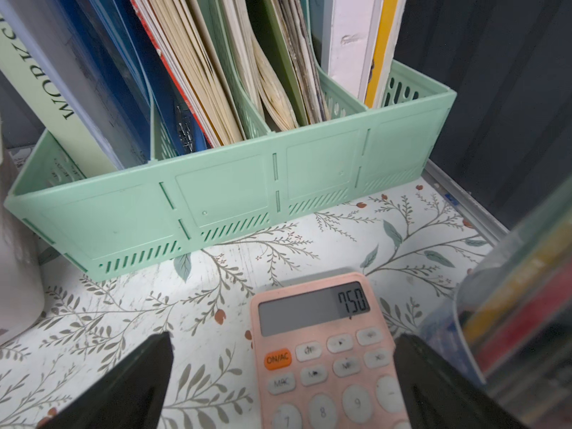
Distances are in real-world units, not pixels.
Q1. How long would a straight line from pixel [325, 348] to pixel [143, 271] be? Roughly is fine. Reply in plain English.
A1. A string stretched from pixel [325, 348] to pixel [143, 271] would measure 16 cm.

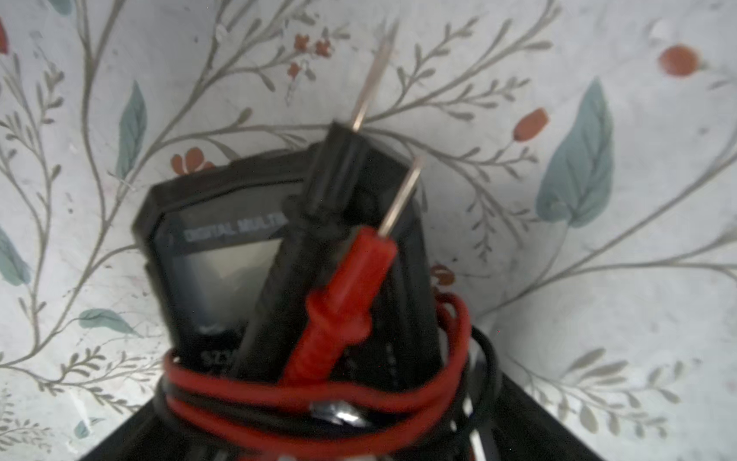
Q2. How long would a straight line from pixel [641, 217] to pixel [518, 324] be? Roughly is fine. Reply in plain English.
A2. A string stretched from pixel [641, 217] to pixel [518, 324] would measure 4 cm.

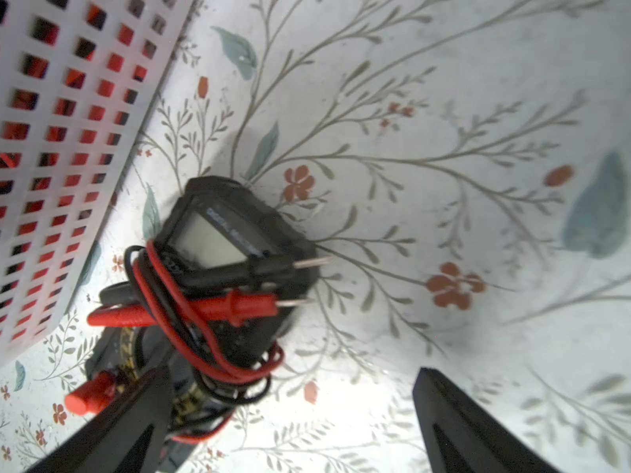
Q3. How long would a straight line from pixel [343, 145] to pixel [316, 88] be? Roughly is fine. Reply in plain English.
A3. A string stretched from pixel [343, 145] to pixel [316, 88] would measure 3 cm.

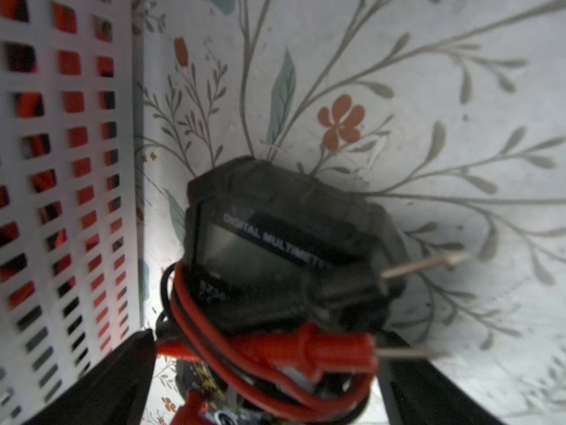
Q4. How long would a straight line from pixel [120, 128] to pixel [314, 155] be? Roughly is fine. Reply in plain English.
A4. A string stretched from pixel [120, 128] to pixel [314, 155] would measure 8 cm.

